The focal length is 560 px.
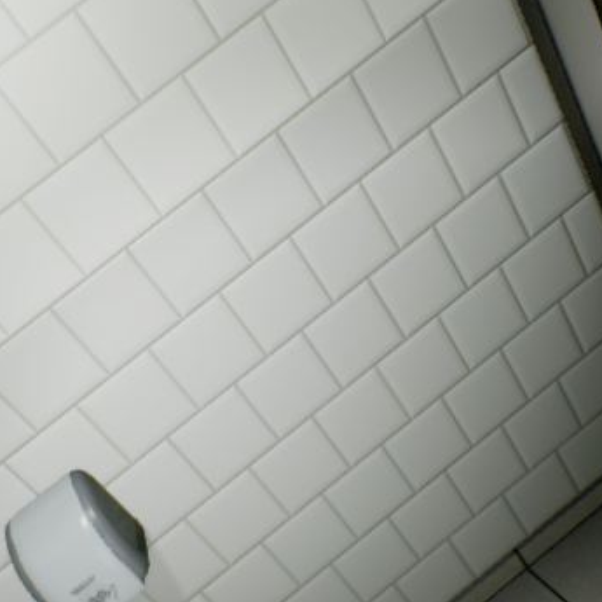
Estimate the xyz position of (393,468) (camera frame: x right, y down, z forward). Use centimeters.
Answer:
(29, 56, 189)

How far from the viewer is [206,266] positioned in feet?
4.92

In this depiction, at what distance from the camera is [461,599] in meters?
2.12

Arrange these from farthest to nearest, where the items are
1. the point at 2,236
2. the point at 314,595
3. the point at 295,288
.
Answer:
the point at 314,595
the point at 295,288
the point at 2,236

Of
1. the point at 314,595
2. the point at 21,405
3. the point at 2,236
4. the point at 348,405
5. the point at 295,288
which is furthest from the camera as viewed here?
the point at 314,595

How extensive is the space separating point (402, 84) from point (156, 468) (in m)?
1.28

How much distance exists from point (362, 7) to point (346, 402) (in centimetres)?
110

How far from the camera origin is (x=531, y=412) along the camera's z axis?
2.06m

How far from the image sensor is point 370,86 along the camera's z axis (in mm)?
1571

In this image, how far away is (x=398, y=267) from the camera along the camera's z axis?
173cm

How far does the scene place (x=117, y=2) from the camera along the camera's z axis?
128 cm

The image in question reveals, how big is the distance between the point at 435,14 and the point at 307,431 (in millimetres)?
1220

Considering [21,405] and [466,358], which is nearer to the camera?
[21,405]

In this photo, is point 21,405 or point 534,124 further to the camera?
point 534,124

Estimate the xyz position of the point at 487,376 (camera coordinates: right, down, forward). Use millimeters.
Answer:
(599, 254, 1947)

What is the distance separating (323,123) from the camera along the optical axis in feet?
5.06

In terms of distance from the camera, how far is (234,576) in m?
1.75

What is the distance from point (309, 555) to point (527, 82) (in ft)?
5.23

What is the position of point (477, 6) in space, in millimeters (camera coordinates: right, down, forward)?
(459, -792, 1639)

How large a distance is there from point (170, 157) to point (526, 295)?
122 cm

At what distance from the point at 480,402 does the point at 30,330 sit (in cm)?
144

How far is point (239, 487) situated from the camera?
169cm
